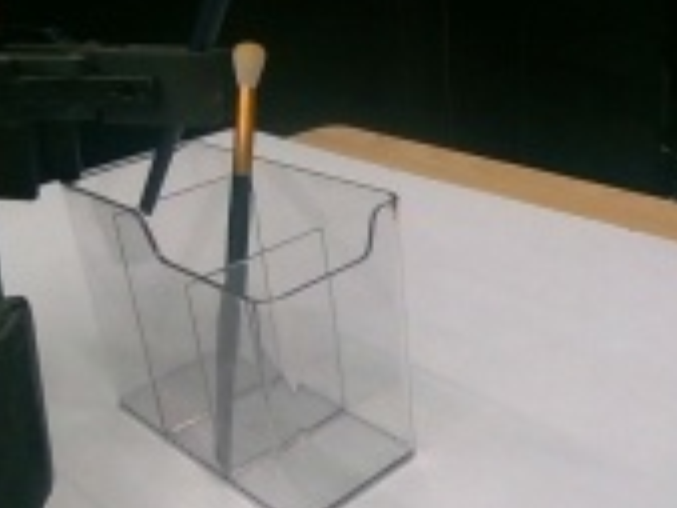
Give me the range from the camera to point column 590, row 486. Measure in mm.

Around 297 millimeters.

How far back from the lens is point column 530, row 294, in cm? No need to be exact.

Around 43 centimeters.

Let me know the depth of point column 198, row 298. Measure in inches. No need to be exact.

11 inches, roughly.

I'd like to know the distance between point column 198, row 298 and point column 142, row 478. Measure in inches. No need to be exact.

Around 3 inches, point to point.

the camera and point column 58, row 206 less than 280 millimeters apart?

No

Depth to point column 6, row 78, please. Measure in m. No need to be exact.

Somewhere near 0.28 meters.

